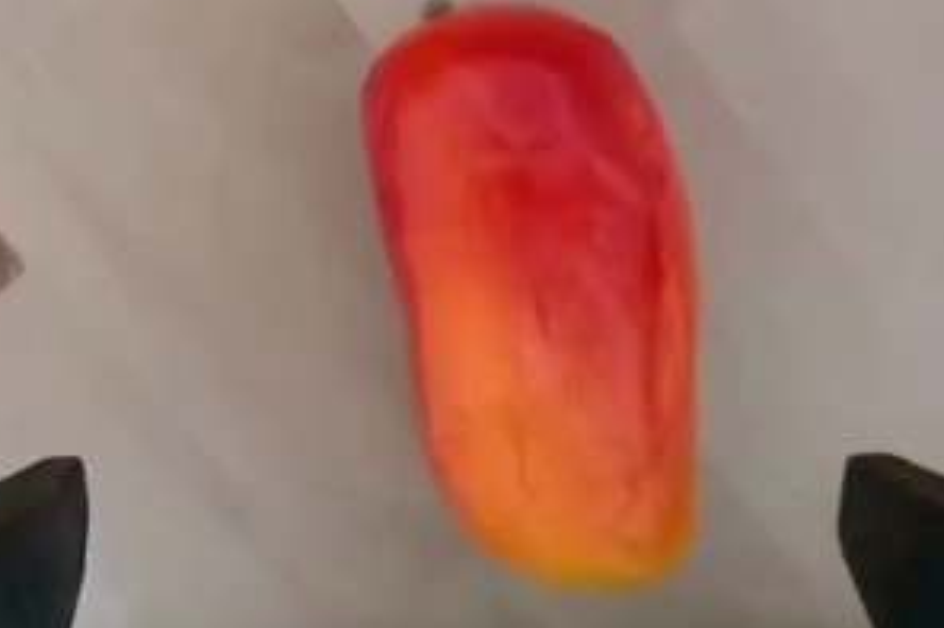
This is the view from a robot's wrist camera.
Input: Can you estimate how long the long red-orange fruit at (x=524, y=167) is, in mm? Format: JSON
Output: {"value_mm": 109}
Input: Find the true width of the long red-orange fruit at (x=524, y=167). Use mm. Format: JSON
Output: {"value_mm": 49}
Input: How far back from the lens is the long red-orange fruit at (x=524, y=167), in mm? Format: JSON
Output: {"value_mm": 166}
